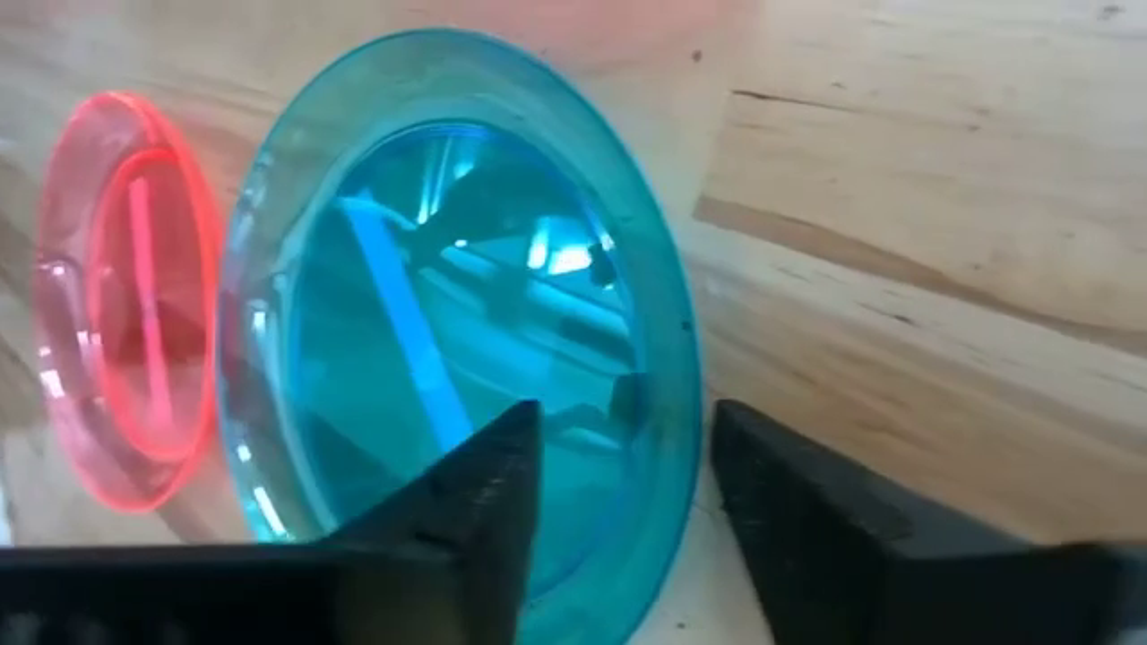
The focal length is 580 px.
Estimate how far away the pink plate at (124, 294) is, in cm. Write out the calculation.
Physical size ~ 14.5 cm
Edges: (120, 509), (133, 95)
Size in the image = sqrt((133 - 120)**2 + (509 - 95)**2) = 414 px
Distance from the camera = focal length * physical size / size in the image = 580 * 14.5 / 414 = 20.3 cm
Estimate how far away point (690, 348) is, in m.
0.099
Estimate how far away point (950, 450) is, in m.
0.083
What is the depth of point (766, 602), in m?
0.090
